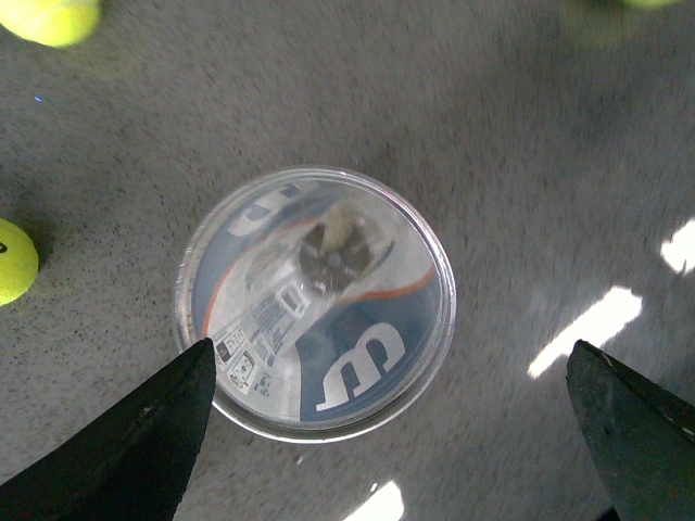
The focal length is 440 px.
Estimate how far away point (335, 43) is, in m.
0.323
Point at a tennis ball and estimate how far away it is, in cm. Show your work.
Position in the image: (17, 252)
Endpoints: (19, 228), (19, 296)
Size in the image = 296 - 228 = 68 px
Physical size ≈ 4.9 cm
Depth = focal length · physical size / size in the image = 440 · 4.9 / 68 = 31.7 cm
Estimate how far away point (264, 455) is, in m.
0.333
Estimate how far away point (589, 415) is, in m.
0.092
